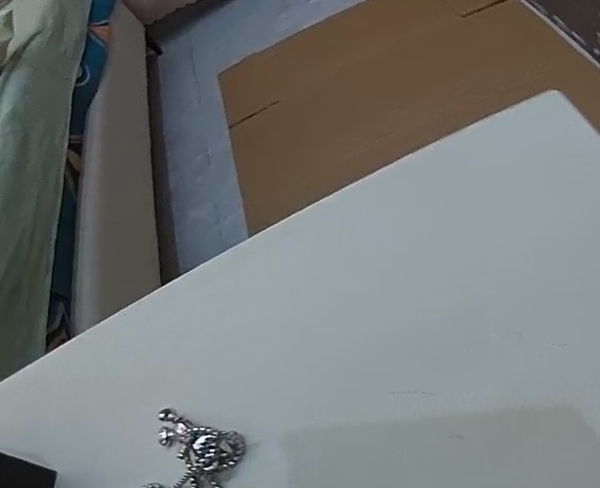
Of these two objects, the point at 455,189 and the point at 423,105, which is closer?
the point at 455,189

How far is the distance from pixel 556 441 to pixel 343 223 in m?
0.124

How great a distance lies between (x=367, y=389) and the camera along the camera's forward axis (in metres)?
0.183

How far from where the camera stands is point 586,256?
170 mm

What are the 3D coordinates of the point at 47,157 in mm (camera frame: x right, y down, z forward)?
(-323, -127, 646)

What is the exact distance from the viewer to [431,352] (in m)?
0.179

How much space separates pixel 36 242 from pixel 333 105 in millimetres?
617

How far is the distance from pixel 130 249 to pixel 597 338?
673 millimetres

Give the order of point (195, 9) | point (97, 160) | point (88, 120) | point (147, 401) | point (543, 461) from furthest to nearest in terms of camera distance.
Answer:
1. point (195, 9)
2. point (88, 120)
3. point (97, 160)
4. point (147, 401)
5. point (543, 461)

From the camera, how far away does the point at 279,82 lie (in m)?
1.111

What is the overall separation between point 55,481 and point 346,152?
75.1 centimetres

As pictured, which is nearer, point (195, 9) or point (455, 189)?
point (455, 189)

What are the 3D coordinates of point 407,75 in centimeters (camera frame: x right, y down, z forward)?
(19.5, -31.6, 94.6)

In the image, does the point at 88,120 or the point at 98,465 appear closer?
the point at 98,465

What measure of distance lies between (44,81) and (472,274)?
758 millimetres

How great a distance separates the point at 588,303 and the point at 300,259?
119 mm

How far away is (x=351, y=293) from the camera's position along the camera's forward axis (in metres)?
0.208

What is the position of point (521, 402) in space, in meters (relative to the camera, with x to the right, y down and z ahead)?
(0.071, 0.047, 0.155)

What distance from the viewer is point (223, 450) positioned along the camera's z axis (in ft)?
0.632

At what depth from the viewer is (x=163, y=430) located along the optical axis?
21.3 cm

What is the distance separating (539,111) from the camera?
213mm

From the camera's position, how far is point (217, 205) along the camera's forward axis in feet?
3.207

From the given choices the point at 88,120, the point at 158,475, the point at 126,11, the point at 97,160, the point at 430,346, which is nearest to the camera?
the point at 430,346
